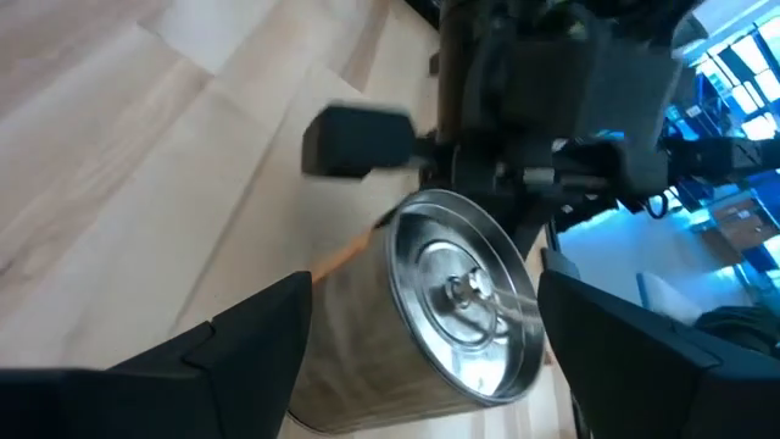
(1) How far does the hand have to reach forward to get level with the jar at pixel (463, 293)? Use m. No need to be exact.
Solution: 0.02
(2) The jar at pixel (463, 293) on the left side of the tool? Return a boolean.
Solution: false
